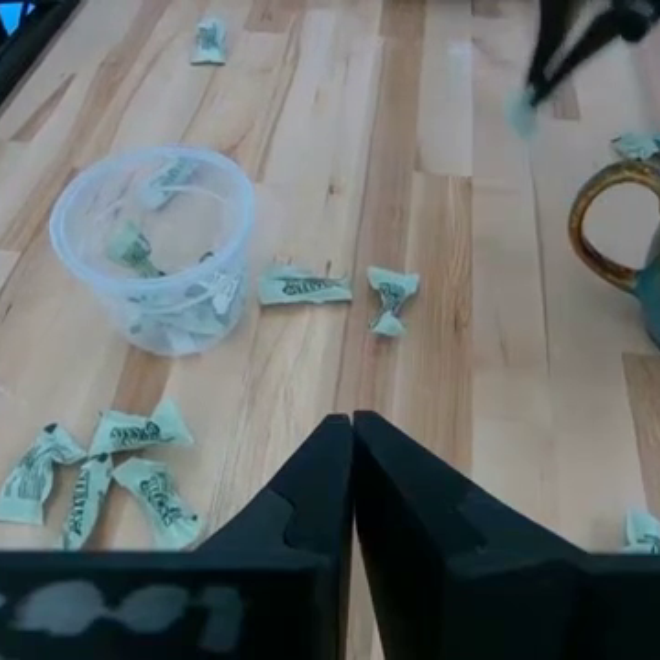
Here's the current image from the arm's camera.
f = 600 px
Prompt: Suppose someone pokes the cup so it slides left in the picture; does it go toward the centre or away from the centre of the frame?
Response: away from the centre

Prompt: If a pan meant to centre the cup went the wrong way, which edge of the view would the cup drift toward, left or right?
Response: left

